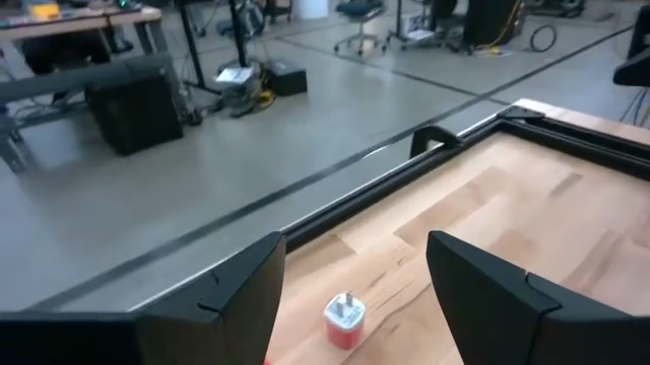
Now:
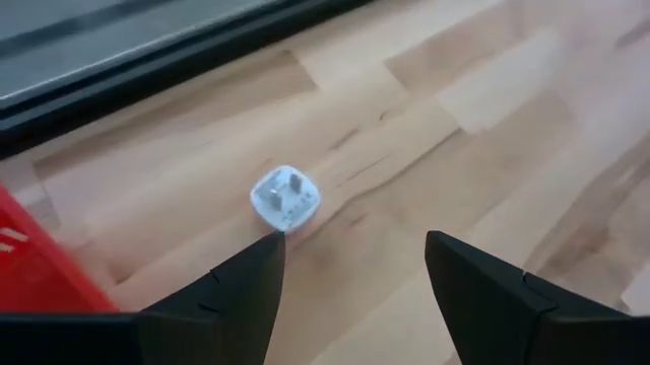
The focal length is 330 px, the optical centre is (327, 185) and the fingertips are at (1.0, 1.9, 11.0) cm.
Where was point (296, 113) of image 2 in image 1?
[344, 268]
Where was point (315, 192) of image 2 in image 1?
[362, 306]
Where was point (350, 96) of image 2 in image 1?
[376, 254]
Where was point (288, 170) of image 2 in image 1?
[344, 294]
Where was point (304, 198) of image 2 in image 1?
[355, 309]
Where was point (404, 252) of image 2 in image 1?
[430, 345]
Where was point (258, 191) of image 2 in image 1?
[328, 308]
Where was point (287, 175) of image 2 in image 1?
[344, 296]
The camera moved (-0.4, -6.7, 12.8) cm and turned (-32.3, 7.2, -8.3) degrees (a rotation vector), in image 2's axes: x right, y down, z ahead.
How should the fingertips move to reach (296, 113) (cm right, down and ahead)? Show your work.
Match in image 1: (344, 268)
Lens distortion: small
With the camera's turn undone = (344, 268) rotated by (32.3, -7.2, 8.3) degrees = (303, 75)
Disparity in y = 75 - 113 = -38 px
Pixels from centre = 75 - 185 = -110 px
Depth = (focal length × move down - pixels from centre × move ahead) / disparity = (330 × (-6.7) - (-110) × 12.8) / (-38) = (-2211 - (-1408)) / (-38) = -803 / (-38) = 21.1 cm
Right of the camera = (x - centre x) × depth / focal length = (296 - 327) × 21.1 / 330 = -2.0 cm
Down from the camera = (y - centre y) × depth / focal length = (113 - 185) × 21.1 / 330 = -4.6 cm
From the fingertips = (right, down, depth) - fingertips = (-2.0, -4.6, 21.1) - (1.0, 1.9, 11.0) = (-3.0, -6.5, 10.1) cm
Between the fingers? no
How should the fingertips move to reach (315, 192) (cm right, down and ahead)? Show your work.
Match in image 1: (362, 306)
Lens distortion: small
With the camera's turn undone = (362, 306) rotated by (32.3, -7.2, 8.3) degrees = (315, 115)
Disparity in y = 115 - 192 = -77 px
Pixels from centre = 115 - 185 = -70 px
Depth = (focal length × move down - pixels from centre × move ahead) / disparity = (330 × (-6.7) - (-70) × 12.8) / (-77) = (-2211 - (-896)) / (-77) = -1315 / (-77) = 17.1 cm
Right of the camera = (x - centre x) × depth / focal length = (315 - 327) × 17.1 / 330 = -0.6 cm
Down from the camera = (y - centre y) × depth / focal length = (192 - 185) × 17.1 / 330 = 0.4 cm
From the fingertips = (right, down, depth) - fingertips = (-0.6, 0.4, 17.1) - (1.0, 1.9, 11.0) = (-1.6, -1.5, 6.1) cm
Between the fingers? no
